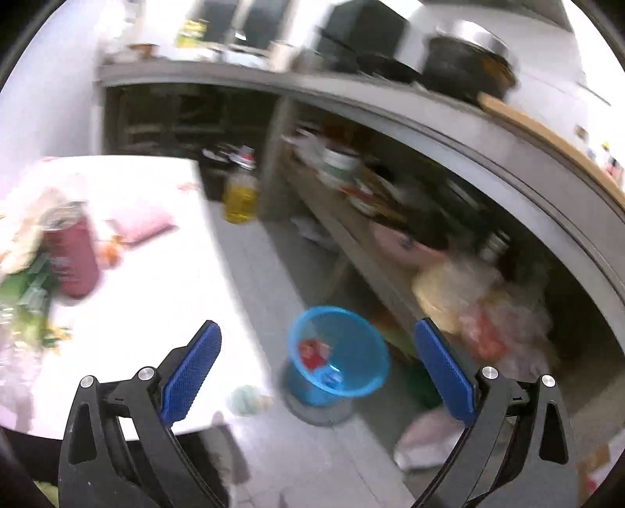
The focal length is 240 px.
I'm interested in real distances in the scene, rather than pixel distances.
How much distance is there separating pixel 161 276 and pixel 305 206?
3.786ft

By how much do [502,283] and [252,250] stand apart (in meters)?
0.970

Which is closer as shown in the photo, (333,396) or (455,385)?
(455,385)

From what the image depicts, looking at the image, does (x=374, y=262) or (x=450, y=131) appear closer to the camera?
(x=450, y=131)

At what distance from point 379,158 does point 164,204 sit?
1.106 meters

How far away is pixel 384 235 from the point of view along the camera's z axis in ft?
2.005

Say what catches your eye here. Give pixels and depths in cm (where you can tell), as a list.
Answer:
- red snack packet (313,352): 65.3 cm
- grey concrete counter (391,106): 38.5 cm
- grey tiled floor (266,258): 105.5 cm
- round blue plastic mesh wastebasket (352,367)

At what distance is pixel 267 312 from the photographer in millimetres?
826

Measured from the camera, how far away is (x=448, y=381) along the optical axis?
7.0 centimetres

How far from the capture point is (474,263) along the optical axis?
481 mm

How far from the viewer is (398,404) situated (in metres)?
0.657

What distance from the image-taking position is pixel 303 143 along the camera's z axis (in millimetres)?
964

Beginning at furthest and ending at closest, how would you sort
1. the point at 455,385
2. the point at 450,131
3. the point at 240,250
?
the point at 240,250, the point at 450,131, the point at 455,385

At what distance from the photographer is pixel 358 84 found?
0.447 meters

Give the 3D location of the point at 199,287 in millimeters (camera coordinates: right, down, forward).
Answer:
(-126, 33, 231)

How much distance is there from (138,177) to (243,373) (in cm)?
43.6

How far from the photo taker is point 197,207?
0.345 m

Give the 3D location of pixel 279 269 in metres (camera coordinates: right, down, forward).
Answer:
(-0.169, 0.060, 1.026)
